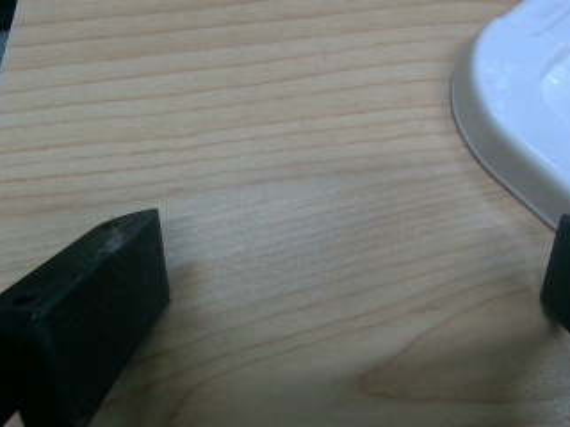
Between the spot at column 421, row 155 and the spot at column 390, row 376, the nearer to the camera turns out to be the spot at column 390, row 376.
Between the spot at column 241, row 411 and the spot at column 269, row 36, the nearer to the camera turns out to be the spot at column 241, row 411.
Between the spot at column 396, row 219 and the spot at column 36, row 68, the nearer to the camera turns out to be the spot at column 396, row 219.
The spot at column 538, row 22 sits 11.6 cm from the camera.
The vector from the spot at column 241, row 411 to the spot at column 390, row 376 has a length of 3.5 cm.
